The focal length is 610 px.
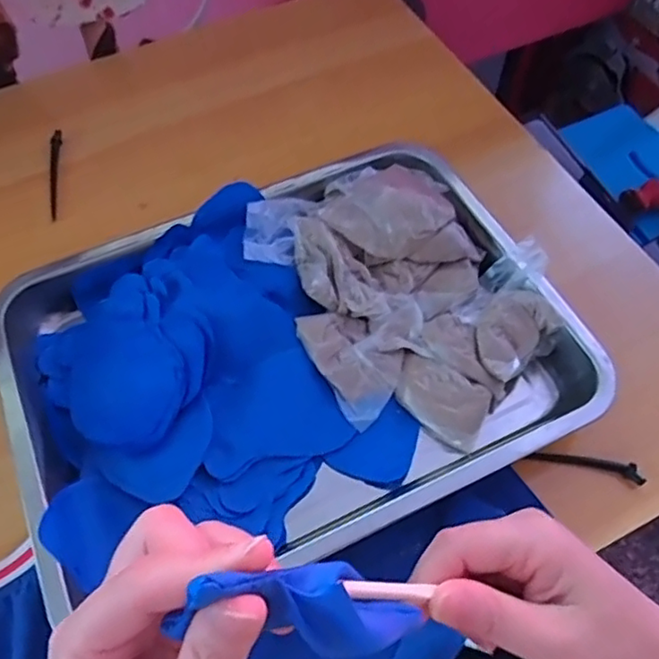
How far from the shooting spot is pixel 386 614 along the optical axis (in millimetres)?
210

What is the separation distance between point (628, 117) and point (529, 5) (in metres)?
0.812

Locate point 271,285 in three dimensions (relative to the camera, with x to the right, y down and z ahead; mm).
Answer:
(-41, -32, 438)

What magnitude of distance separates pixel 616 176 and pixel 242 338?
1.673ft

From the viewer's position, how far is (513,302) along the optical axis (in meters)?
0.410

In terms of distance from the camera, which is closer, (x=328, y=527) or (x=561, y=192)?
(x=328, y=527)

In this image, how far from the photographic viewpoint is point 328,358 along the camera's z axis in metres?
0.412

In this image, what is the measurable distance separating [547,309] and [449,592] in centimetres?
22.7

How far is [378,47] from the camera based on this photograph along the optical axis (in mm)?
668

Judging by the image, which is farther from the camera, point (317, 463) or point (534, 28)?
point (534, 28)

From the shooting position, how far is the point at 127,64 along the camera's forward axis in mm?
675

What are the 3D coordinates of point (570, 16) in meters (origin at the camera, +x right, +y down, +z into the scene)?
(0.509, -0.660, 1.287)

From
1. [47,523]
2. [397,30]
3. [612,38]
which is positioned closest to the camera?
[47,523]

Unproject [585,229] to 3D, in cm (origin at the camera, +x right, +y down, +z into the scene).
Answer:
(21.9, -8.5, 52.1)

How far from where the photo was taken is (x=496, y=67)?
1.161m

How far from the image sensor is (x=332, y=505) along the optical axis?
0.382 meters

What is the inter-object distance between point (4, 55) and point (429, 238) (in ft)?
1.612

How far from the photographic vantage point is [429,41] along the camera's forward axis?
652mm

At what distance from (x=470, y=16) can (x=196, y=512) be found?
1.533 metres

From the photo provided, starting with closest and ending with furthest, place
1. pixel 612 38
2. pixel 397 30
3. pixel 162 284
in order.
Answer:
pixel 162 284 < pixel 397 30 < pixel 612 38

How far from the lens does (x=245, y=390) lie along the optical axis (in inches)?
15.71

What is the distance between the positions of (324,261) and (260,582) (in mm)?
286

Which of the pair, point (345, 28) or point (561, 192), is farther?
point (345, 28)
